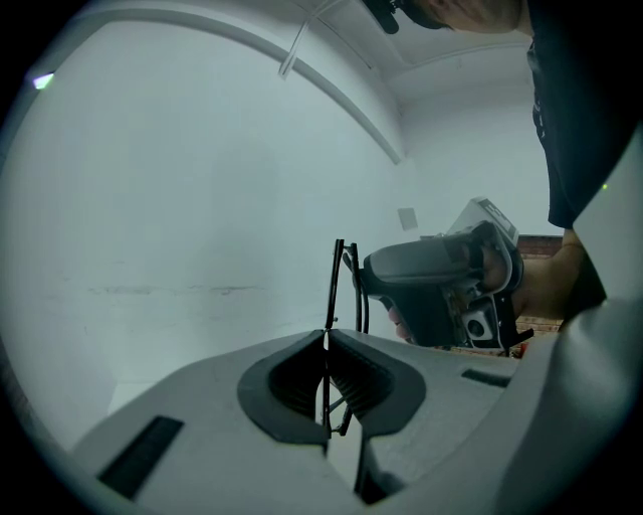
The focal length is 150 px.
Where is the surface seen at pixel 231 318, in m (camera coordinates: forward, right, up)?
(0.412, -0.285, -0.196)

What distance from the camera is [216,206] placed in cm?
37.5

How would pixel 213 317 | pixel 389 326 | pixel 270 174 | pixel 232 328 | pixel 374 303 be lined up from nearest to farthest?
pixel 213 317 < pixel 232 328 < pixel 270 174 < pixel 374 303 < pixel 389 326

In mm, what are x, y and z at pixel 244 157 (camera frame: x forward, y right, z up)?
(412, -256, 321)

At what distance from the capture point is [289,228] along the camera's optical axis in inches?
21.56

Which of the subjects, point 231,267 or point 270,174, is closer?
point 231,267

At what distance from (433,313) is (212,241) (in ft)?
1.62

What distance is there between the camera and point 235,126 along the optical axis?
0.37 metres

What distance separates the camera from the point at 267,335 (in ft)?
1.61

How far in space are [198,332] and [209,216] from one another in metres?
0.34

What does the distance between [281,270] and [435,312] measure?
0.49 m

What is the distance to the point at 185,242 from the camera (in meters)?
0.32

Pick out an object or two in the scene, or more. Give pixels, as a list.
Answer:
- thin black glasses (333, 288)

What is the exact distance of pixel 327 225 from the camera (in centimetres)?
67.5

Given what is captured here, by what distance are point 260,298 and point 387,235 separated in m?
1.00

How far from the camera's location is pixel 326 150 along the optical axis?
654 mm

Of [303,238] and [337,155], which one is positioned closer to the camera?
[303,238]

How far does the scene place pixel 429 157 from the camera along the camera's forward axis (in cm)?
119.6
